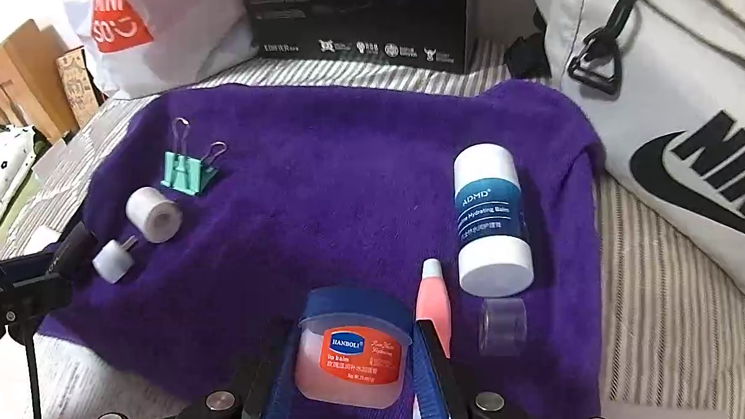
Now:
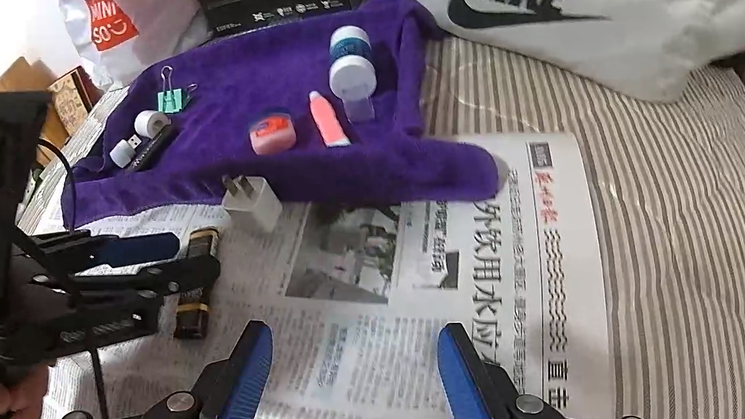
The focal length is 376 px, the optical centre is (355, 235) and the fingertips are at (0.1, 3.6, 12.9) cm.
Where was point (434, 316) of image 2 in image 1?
out of view
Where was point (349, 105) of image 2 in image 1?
[485, 316]
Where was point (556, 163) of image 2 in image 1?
out of view
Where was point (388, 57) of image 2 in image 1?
[538, 214]
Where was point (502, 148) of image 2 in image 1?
out of view
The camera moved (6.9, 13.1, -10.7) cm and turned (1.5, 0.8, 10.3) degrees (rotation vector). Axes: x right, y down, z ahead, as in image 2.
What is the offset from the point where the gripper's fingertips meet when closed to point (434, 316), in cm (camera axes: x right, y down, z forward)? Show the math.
Same point in image 1: out of view, so can't triangulate
Depth by eye ≈ 18.3 cm
Right of the camera ≈ 3.9 cm
Down from the camera ≈ 4.1 cm
From the fingertips = (right, down, depth) - fingertips = (3.9, 4.1, 18.3) - (0.1, 3.6, 12.9) = (3.8, 0.5, 5.4) cm
Would the fingertips close on that exact spot? no
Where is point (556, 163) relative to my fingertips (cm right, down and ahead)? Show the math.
Same point in image 1: out of view, so can't triangulate
Depth by eye ≈ 20.4 cm
Right of the camera ≈ 12.3 cm
Down from the camera ≈ -4.4 cm
From the fingertips = (right, down, depth) - fingertips = (12.3, -4.4, 20.4) - (0.1, 3.6, 12.9) = (12.2, -8.0, 7.5) cm
Would the fingertips close on that exact spot? no
